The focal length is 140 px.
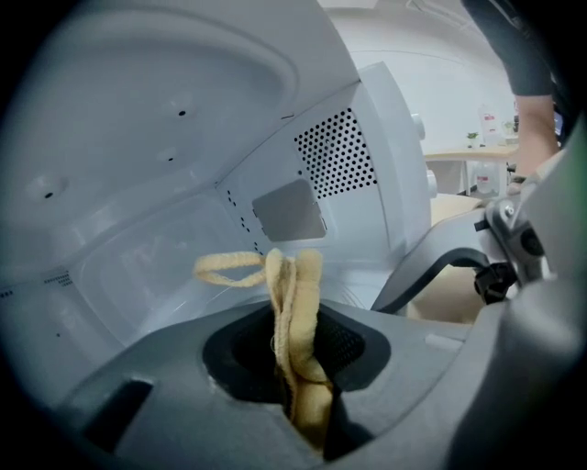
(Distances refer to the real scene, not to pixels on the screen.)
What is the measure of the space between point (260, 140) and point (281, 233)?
0.12 m

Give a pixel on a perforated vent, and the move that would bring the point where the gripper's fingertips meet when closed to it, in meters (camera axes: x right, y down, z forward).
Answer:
(334, 151), offset (0.026, -0.121, -0.006)

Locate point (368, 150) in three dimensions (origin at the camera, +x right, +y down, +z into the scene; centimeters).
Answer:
(5.7, -6.4, 9.0)

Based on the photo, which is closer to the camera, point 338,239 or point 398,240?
point 398,240

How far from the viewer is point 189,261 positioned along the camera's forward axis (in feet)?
0.65

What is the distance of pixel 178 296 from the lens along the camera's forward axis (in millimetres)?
179

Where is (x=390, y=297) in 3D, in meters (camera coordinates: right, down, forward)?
(0.068, 0.046, 0.081)

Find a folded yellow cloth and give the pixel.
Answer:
(293,279)

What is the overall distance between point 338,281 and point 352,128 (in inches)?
5.84

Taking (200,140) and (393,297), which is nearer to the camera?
(393,297)

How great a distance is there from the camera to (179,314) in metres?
0.17

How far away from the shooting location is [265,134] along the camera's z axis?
12.1 centimetres

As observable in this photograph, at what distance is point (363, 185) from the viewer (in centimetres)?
10.5

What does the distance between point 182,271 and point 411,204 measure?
0.31 meters

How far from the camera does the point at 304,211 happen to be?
0.496ft

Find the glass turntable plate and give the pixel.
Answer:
(353,295)

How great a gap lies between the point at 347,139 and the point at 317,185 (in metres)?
0.05

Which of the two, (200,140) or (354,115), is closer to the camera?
(354,115)

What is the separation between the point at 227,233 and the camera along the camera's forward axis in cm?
25.0

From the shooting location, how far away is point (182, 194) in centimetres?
16.9

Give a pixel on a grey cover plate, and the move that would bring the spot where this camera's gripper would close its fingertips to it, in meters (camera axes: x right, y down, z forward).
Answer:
(289,210), offset (-0.013, -0.080, 0.053)
